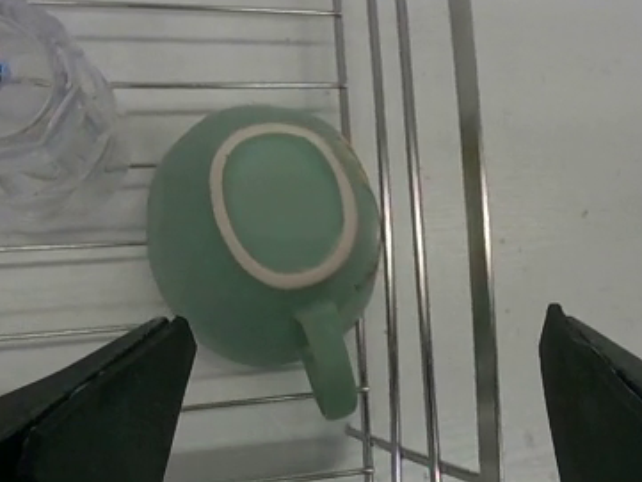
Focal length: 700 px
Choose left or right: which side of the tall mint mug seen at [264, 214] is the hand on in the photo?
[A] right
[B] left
A
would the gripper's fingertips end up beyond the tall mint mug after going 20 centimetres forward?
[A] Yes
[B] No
A
